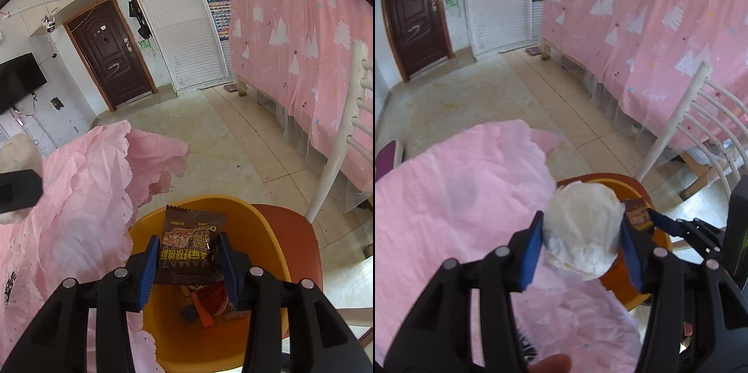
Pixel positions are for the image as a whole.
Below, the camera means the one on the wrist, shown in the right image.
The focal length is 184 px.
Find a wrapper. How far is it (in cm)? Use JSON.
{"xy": [637, 214], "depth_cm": 20.8}
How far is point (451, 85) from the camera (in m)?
1.42
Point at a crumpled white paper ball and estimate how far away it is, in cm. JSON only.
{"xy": [582, 230], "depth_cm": 10.0}
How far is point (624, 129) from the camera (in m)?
1.26
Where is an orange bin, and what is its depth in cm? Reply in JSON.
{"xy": [619, 280], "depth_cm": 39.4}
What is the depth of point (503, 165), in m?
0.19
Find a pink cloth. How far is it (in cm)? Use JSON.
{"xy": [443, 208], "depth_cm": 15.5}
